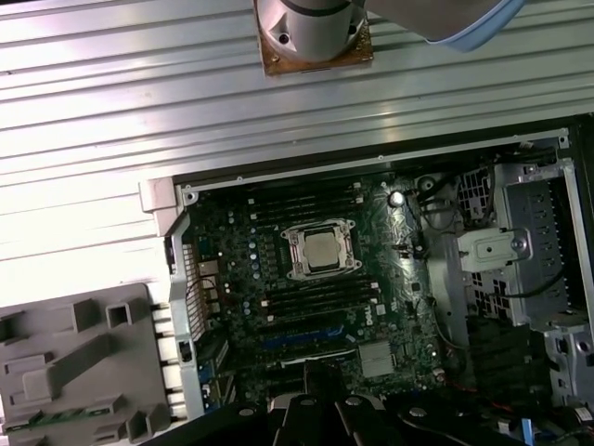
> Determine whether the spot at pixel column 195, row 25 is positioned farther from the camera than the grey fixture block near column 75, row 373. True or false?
true
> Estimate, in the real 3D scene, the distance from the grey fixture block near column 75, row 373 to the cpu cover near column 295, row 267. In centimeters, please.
28.9 cm
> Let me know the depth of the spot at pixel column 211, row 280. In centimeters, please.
47.0 cm
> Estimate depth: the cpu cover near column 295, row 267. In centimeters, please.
49.7 cm
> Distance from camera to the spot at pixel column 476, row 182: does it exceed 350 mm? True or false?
true
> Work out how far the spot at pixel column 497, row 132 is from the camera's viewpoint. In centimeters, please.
36.2 cm
